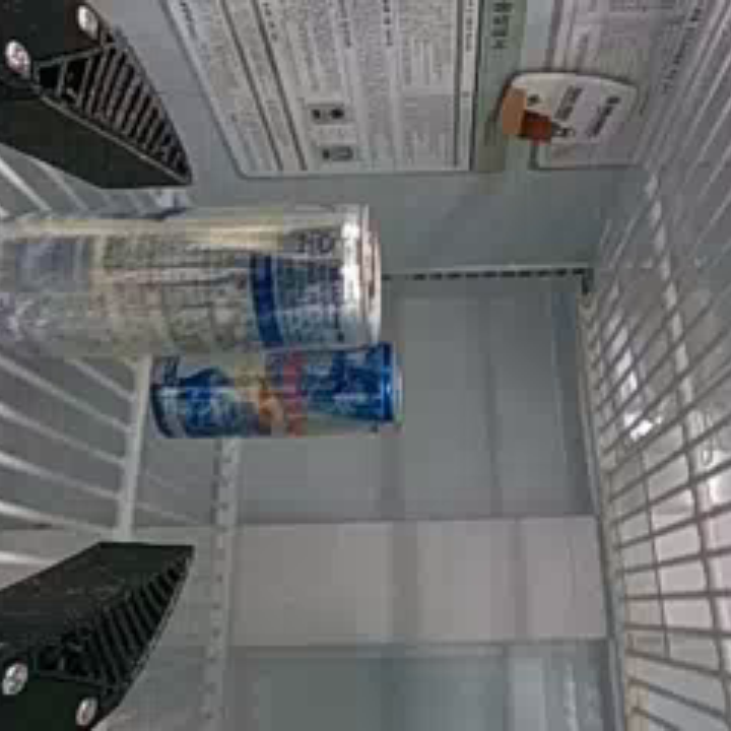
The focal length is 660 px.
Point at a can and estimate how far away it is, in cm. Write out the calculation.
Pixel: (324, 391)
Edge pixels: (150, 402), (400, 387)
Apparent span = √((400 - 150)² + (402 - 387)²) = 250 px
True span ≈ 13.3 cm
Distance from the camera = focal length · true span / apparent span = 660 · 13.3 / 250 = 35.1 cm
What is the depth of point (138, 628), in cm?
14.6
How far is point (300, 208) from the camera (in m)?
0.231
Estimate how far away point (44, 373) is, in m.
0.539
